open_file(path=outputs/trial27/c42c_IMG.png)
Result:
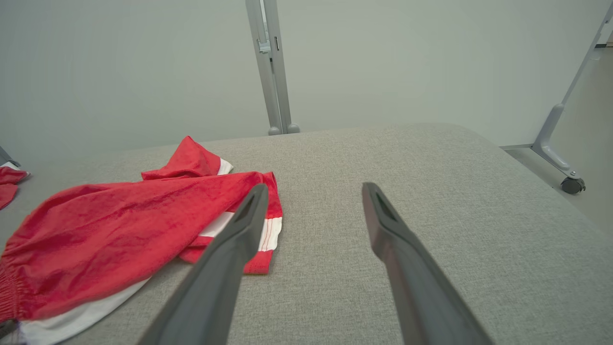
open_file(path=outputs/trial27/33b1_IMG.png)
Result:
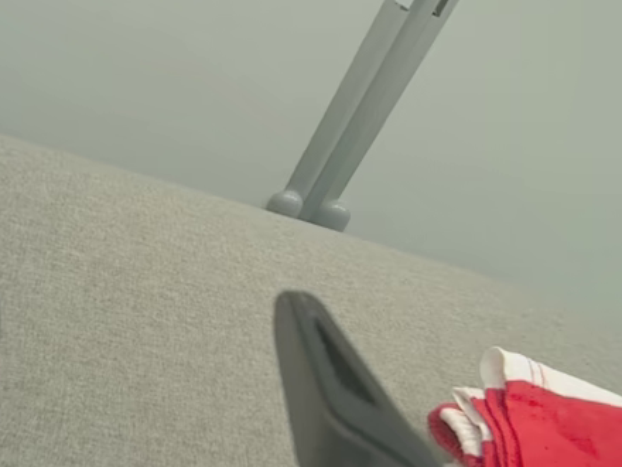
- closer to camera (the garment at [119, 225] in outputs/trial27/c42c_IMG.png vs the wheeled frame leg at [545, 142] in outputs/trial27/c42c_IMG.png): The garment.
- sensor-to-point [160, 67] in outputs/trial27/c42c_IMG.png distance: 0.64 m.
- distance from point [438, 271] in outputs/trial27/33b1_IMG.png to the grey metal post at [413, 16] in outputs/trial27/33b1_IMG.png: 0.31 m.
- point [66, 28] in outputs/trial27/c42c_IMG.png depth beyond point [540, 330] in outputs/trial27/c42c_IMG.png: 0.39 m.
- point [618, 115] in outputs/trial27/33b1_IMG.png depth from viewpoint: 0.84 m.
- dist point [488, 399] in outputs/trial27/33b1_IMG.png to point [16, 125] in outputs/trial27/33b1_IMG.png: 0.55 m.
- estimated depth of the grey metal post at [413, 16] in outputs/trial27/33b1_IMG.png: 0.72 m.
